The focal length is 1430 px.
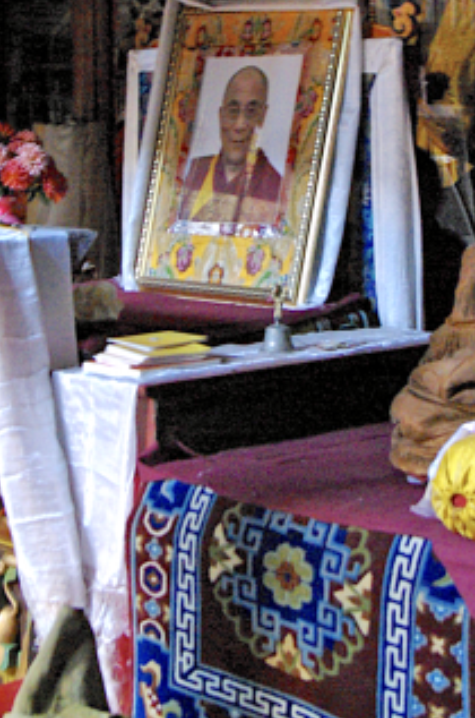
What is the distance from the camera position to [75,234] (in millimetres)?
4636

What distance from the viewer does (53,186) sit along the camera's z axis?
15.2 feet

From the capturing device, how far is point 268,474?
3.76 m

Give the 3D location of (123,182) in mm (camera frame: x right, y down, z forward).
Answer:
(-481, -743, 6011)

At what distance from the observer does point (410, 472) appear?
146 inches

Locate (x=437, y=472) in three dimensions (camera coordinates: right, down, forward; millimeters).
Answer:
(446, 251, 3197)

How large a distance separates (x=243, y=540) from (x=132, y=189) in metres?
2.29

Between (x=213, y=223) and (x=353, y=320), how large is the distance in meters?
0.70

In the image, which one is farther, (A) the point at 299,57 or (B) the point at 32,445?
(A) the point at 299,57

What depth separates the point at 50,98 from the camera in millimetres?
6667

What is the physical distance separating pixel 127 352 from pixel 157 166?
1.55 m

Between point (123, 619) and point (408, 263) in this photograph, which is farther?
point (408, 263)

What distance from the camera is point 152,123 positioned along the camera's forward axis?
543 cm

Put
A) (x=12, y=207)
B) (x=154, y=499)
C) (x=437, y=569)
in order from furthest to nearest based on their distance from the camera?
(x=12, y=207) → (x=154, y=499) → (x=437, y=569)

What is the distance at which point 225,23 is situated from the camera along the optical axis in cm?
537

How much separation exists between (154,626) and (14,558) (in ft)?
2.04

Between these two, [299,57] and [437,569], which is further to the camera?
[299,57]

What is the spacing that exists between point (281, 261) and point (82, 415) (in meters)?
1.23

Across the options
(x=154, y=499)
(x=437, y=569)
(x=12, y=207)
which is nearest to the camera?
(x=437, y=569)

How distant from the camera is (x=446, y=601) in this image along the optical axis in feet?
9.96

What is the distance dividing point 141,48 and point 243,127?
3.18ft

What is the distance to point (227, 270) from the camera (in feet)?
16.8

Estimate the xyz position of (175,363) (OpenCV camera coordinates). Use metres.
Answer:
(-0.18, 0.01, 4.07)
